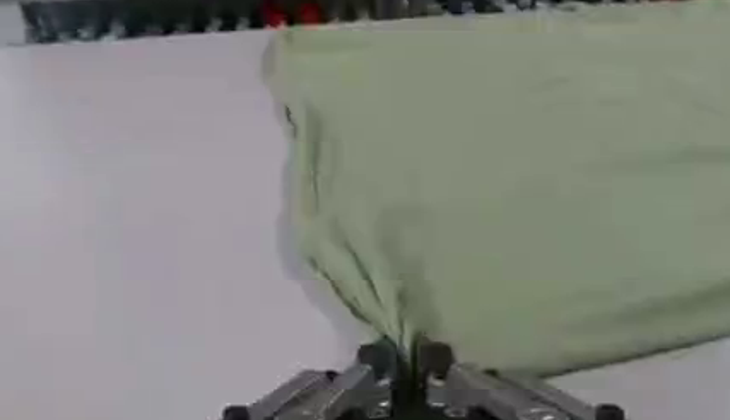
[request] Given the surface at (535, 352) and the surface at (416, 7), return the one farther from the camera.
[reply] surface at (416, 7)
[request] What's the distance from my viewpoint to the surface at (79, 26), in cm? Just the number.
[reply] 136
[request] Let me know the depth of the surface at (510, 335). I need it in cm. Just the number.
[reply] 24
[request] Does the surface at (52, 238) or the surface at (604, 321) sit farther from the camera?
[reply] surface at (52, 238)
